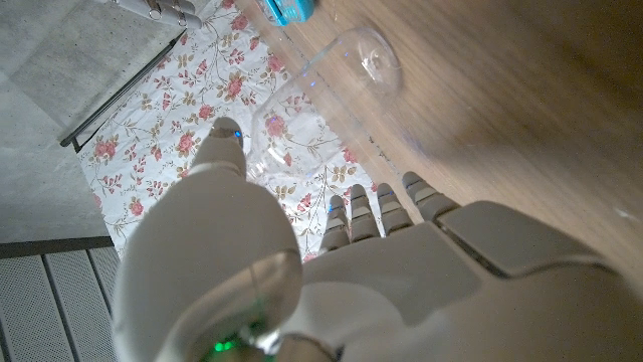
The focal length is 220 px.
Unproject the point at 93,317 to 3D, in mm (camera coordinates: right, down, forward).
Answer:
(-1196, 642, 1201)

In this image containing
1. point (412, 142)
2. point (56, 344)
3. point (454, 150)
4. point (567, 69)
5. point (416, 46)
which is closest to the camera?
point (567, 69)

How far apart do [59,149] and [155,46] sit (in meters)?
0.583

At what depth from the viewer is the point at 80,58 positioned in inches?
29.87

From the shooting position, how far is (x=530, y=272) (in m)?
0.051

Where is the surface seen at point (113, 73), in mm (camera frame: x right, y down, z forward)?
(-770, -393, 845)

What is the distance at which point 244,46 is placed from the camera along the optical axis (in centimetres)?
75.3

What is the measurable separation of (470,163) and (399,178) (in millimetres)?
187

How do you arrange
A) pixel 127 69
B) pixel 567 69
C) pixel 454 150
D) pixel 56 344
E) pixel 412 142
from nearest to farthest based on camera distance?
pixel 567 69 < pixel 454 150 < pixel 412 142 < pixel 127 69 < pixel 56 344

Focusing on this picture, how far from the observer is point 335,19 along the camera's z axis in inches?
7.54

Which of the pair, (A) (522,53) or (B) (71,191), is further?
(B) (71,191)

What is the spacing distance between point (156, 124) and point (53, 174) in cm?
65.0

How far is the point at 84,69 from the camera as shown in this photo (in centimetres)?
78.6

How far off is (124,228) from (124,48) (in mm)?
594

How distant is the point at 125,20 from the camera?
75.0cm

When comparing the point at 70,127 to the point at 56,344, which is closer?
the point at 70,127

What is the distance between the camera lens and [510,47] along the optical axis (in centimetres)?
8.2

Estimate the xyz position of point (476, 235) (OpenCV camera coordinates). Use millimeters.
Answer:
(46, 13, 64)

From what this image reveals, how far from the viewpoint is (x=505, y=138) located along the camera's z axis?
11.2cm

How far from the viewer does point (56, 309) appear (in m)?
1.108

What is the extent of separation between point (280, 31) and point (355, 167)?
0.342 meters

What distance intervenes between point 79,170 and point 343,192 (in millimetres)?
1287
